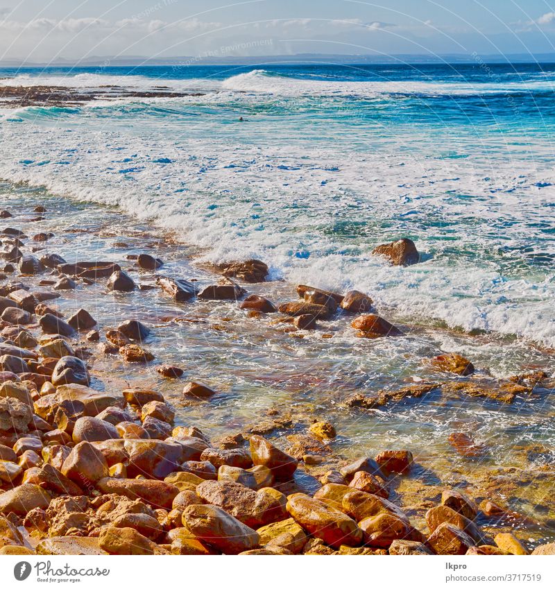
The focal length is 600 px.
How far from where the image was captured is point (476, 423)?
582 centimetres

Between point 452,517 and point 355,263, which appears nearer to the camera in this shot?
point 452,517

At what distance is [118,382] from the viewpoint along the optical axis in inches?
260

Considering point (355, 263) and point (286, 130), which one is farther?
point (286, 130)

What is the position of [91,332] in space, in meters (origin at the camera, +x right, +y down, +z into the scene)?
(-2.40, 0.49, 7.72)

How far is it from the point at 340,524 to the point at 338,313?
15.5 ft

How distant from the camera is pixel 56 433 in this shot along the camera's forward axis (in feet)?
17.1

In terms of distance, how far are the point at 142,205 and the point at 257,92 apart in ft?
99.3

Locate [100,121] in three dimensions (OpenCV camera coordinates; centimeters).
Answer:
(-898, -878, 3033)

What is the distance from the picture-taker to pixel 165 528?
4074 mm

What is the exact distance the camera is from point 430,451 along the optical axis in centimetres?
537

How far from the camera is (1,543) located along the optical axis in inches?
145

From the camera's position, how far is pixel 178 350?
7426 mm

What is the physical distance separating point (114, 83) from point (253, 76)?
17175 millimetres

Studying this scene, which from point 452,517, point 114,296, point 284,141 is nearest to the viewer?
point 452,517

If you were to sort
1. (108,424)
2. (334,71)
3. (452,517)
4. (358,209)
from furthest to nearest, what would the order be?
1. (334,71)
2. (358,209)
3. (108,424)
4. (452,517)

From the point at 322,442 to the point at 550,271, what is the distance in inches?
247

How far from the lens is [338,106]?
32.4m

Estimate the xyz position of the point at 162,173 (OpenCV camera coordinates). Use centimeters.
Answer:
(-348, -366, 1809)

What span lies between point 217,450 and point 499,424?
2.76 metres

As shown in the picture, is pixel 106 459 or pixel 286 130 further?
pixel 286 130

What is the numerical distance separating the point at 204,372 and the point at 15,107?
35.0m

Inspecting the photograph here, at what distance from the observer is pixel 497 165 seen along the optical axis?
1797cm
